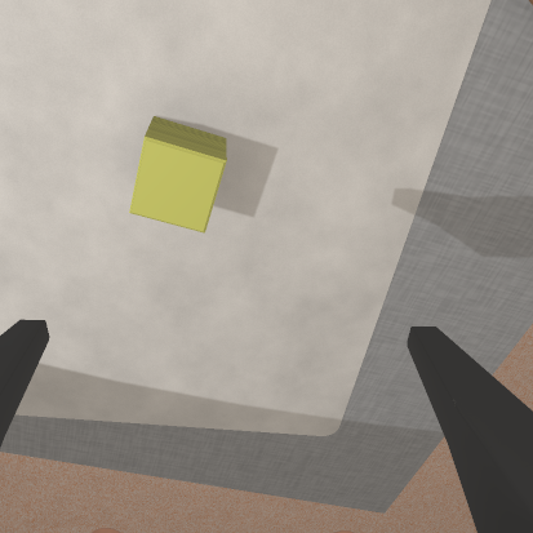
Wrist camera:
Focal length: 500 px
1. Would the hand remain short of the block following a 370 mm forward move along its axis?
nope
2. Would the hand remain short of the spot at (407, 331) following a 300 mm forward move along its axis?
nope
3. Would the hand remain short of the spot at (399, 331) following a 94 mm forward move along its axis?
yep
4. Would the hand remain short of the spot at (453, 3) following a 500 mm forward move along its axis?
nope
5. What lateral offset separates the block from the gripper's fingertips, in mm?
left: 29 mm
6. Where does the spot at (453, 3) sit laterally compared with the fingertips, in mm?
right: 119 mm
